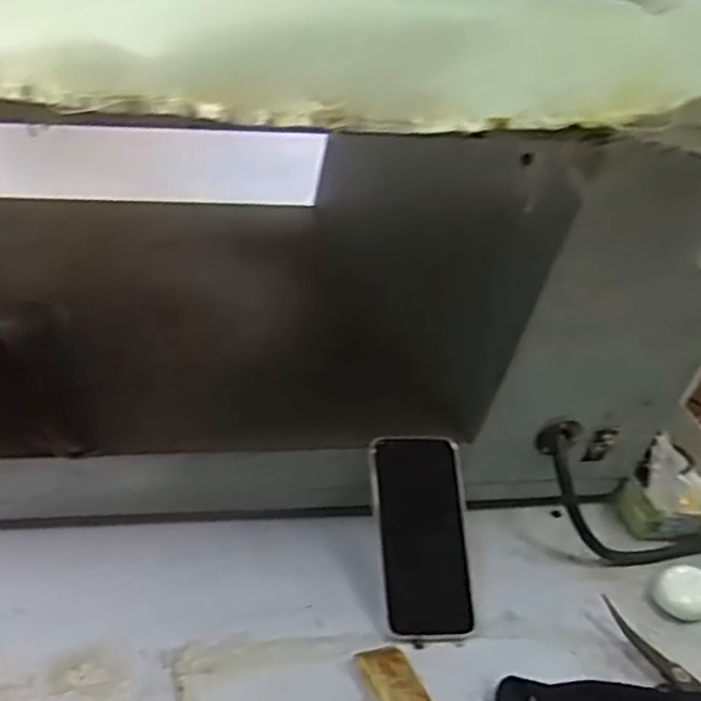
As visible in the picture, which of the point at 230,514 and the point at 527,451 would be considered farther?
the point at 527,451

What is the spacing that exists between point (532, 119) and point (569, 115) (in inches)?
0.80

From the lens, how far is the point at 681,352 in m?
0.69

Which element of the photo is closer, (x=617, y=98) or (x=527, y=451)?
(x=617, y=98)

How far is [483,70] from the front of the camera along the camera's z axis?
0.43 m

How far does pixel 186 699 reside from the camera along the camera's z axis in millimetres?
501

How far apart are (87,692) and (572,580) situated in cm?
42.4

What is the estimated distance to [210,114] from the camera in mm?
377

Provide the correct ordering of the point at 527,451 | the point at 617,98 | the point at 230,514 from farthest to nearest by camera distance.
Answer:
the point at 527,451
the point at 230,514
the point at 617,98

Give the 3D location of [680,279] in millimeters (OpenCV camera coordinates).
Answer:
(239, -48, 654)

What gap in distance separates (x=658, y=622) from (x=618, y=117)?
0.43 metres

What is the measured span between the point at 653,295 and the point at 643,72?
249 millimetres

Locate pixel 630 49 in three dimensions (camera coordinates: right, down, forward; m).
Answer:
(0.140, -0.157, 0.467)

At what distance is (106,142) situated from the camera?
3.062 feet

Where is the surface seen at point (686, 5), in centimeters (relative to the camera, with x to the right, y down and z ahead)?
(17.1, -18.2, 48.3)

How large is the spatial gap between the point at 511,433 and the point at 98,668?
423 millimetres

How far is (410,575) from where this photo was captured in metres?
0.61

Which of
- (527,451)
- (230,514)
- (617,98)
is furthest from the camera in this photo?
(527,451)

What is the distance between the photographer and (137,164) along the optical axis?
94.8 centimetres

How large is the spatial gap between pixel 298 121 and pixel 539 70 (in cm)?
13.6

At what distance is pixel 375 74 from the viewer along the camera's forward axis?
1.361 ft

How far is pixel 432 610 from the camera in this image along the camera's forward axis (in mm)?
605
